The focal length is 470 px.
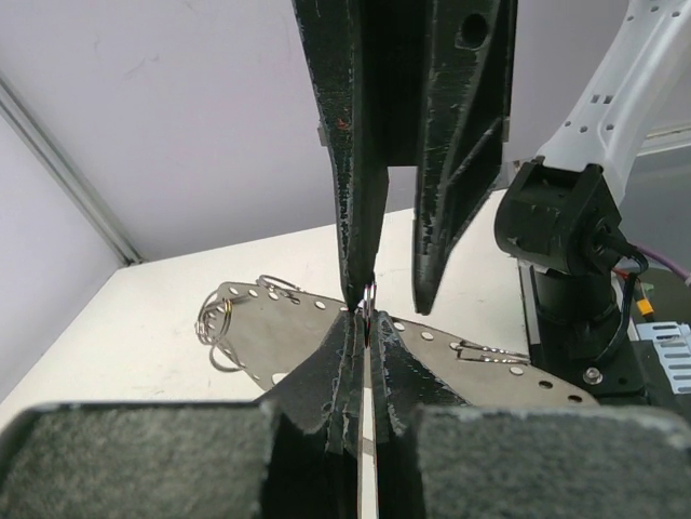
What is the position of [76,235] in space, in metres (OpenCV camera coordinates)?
(-0.444, -0.040, 0.800)

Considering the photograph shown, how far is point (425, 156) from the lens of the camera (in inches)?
5.67

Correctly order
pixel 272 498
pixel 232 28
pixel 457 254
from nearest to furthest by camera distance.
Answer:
pixel 272 498
pixel 457 254
pixel 232 28

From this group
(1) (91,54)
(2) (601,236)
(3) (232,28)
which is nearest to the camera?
(2) (601,236)

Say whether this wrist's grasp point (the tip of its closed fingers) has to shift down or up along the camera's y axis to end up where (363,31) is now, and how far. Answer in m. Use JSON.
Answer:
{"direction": "up", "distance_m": 0.095}

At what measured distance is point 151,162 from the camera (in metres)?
0.82

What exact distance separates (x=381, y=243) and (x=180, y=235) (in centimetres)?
45.1

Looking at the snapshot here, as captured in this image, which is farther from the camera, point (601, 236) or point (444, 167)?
point (601, 236)

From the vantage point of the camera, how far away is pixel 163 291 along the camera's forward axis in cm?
76.5

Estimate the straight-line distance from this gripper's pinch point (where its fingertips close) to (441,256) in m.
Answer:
0.03

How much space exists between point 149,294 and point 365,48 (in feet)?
2.32

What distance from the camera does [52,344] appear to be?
74.6cm

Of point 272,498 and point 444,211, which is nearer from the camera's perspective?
point 272,498

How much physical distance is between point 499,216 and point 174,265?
0.62 m

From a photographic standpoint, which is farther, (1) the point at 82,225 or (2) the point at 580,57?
(1) the point at 82,225

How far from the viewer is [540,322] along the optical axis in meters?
0.41

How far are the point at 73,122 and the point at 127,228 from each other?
8.34 inches

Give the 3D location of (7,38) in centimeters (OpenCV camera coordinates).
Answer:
(-51.0, -33.4, 73.5)

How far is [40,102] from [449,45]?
33.97 inches

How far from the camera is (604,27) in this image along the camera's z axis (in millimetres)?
539

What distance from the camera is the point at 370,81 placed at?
0.17m

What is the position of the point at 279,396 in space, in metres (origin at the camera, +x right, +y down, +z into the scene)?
(-0.011, 0.023, 0.081)

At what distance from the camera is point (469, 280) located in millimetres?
516

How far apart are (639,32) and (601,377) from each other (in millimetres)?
268

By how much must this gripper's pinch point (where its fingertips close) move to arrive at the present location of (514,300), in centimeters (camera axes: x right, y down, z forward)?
(16.4, 2.2, 31.8)

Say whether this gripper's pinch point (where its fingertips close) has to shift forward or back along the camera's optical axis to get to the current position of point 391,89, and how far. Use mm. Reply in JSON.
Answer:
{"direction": "forward", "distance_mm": 30}

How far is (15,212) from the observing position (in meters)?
0.72
